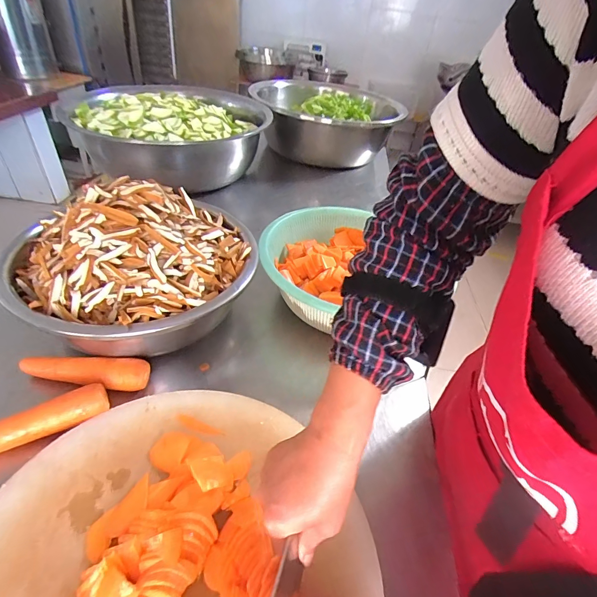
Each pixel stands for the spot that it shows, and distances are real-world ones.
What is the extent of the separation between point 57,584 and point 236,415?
0.230 metres

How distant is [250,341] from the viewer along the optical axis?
0.633m

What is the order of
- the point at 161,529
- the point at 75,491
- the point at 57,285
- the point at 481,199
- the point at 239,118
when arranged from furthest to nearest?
the point at 239,118
the point at 57,285
the point at 75,491
the point at 161,529
the point at 481,199

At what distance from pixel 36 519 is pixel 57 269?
0.295m

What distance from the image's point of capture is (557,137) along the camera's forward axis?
21.6 centimetres

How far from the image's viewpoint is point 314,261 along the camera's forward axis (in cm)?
67.6

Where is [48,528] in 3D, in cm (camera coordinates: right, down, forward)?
(-25.1, 23.1, 37.1)

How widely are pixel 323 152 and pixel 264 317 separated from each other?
2.490 ft

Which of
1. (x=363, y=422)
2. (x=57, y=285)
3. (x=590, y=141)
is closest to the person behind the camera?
(x=590, y=141)

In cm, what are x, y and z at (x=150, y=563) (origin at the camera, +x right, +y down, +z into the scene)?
(-13.5, 24.2, 33.7)

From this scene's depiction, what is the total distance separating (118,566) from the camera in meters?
0.332

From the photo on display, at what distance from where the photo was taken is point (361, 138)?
1262mm

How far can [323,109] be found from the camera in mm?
1280

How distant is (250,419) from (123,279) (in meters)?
0.248

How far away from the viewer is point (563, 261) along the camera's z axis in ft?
0.586

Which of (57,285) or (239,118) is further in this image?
(239,118)

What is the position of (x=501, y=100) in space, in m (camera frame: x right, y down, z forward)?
(0.125, -0.123, 0.229)

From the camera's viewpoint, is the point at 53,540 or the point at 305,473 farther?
the point at 53,540

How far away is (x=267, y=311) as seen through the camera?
2.318ft

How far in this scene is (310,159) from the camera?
48.32 inches

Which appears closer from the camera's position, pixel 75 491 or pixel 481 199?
pixel 481 199

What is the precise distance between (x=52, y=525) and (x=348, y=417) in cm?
32.8
